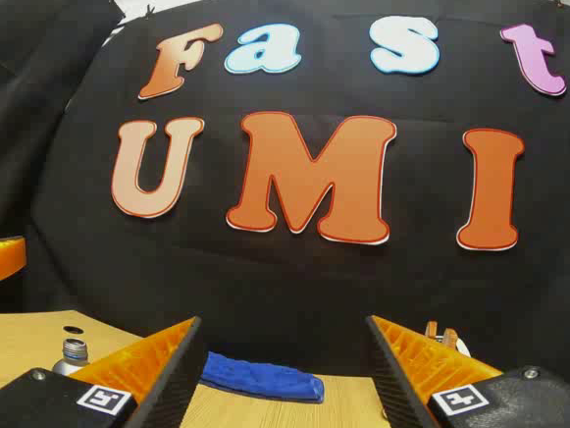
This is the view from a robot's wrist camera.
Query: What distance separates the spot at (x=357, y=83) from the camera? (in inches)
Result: About 28.4 in.
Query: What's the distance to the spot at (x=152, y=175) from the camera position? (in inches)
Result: 32.5 in, roughly.
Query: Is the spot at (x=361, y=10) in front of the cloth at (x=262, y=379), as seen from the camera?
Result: No
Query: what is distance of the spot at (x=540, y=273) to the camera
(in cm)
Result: The depth is 52.5 cm.
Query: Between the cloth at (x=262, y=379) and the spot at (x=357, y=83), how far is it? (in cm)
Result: Best guess: 83.8 cm.
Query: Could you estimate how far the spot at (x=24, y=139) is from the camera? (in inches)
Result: I'd estimate 30.9 in.
